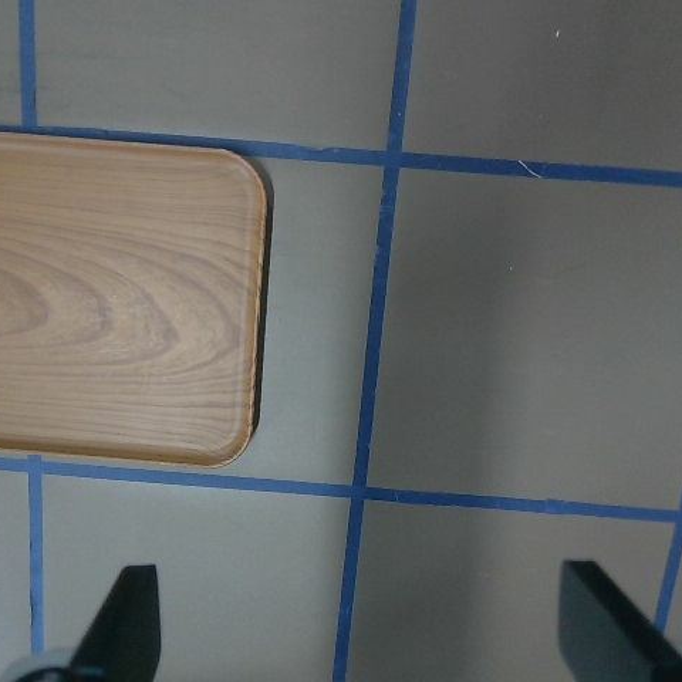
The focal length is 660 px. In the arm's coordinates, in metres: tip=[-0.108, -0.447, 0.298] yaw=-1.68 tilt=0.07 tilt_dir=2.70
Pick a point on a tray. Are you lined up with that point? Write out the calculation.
Tray: at (44, 291)
Spot straight below the gripper: (333, 346)
Offset right in the picture ≈ -0.202 m
Offset up in the picture ≈ 0.043 m
Picture right, in the arm's axes = (cos(yaw), sin(yaw)) = (cos(-1.68), sin(-1.68)) = (-0.109, -0.994)
Picture up, in the arm's axes = (-sin(yaw), cos(yaw)) = (0.994, -0.109)
Move = offset right × picture right + offset up × picture up = -0.202 × (-0.109, -0.994) + 0.043 × (0.994, -0.109) = (0.065, 0.196) m
New position = tip + move = (-0.108, -0.447) + (0.065, 0.196) = (-0.043, -0.251) m
Distance to move = √(0.065² + 0.196²) = 0.206 m
Lined up (within 0.02 m)? 0.206 ≥ 0.02, so no
